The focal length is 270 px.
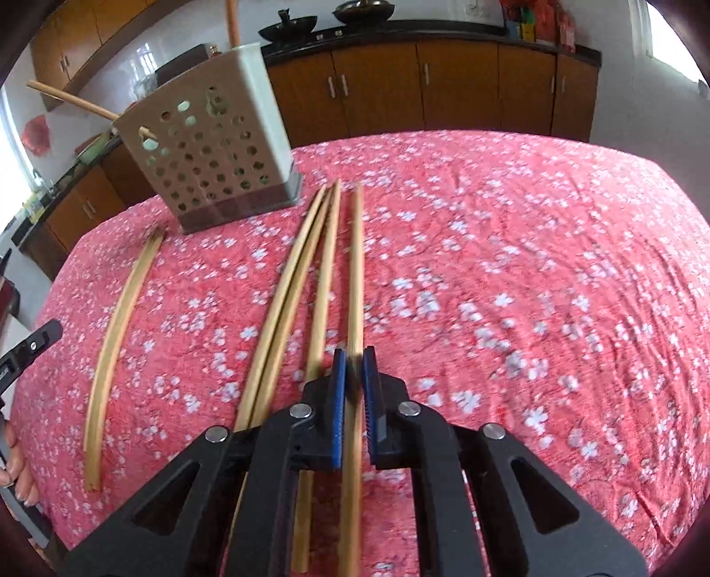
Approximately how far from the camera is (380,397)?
0.083 m

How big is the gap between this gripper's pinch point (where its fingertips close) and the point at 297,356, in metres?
0.033

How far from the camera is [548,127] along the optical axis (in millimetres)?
1072

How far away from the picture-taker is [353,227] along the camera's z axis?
189 millimetres

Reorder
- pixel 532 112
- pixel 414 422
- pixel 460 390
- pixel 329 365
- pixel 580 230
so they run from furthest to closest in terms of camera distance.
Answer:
pixel 532 112, pixel 580 230, pixel 329 365, pixel 460 390, pixel 414 422

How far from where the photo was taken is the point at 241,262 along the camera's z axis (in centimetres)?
19.4

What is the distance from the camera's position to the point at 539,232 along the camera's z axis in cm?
16.5

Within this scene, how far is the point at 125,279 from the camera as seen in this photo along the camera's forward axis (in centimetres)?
22.2

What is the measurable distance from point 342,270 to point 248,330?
69mm

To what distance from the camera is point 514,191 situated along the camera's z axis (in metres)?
0.198

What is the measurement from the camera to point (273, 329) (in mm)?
149

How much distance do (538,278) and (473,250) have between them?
47 millimetres

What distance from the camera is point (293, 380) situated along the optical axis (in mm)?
131

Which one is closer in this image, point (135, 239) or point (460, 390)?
point (460, 390)

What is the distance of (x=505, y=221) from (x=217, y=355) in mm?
216

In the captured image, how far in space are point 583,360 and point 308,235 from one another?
19.3cm

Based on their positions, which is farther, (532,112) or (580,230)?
(532,112)

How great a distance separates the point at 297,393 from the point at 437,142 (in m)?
0.284

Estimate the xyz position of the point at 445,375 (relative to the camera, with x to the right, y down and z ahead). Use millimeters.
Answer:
(43, 41, 120)

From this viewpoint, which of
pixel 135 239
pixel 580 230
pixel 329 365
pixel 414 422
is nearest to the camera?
pixel 414 422

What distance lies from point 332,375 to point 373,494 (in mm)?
58

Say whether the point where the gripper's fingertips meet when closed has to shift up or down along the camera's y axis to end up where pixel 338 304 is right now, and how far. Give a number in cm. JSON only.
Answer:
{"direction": "up", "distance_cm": 2.7}

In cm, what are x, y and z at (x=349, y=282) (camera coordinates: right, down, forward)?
(-0.3, -0.4, 16.4)

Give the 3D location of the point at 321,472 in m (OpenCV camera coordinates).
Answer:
(-0.014, 0.081, 0.101)

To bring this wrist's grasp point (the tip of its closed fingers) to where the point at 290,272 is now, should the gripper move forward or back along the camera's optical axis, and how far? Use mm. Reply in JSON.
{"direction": "forward", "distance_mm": 42}

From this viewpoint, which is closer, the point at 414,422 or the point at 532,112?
the point at 414,422

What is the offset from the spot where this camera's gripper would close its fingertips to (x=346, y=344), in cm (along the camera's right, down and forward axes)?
(-0.5, -0.8, 1.0)
